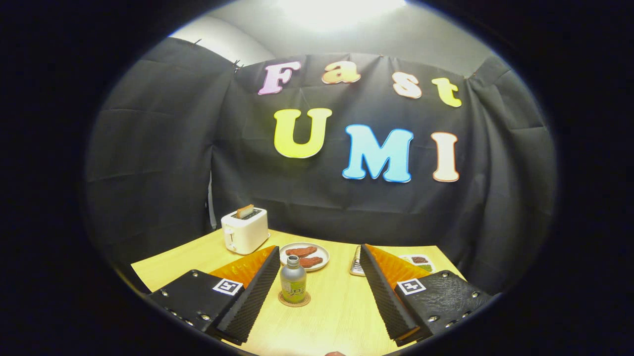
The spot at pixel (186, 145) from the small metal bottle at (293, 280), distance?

109.7 centimetres

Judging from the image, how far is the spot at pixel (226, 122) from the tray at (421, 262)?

145.4 centimetres

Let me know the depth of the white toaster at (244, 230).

53.3 centimetres

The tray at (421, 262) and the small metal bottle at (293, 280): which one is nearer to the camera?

the small metal bottle

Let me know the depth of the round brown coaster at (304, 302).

31.0 centimetres

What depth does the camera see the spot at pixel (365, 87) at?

70.5 centimetres

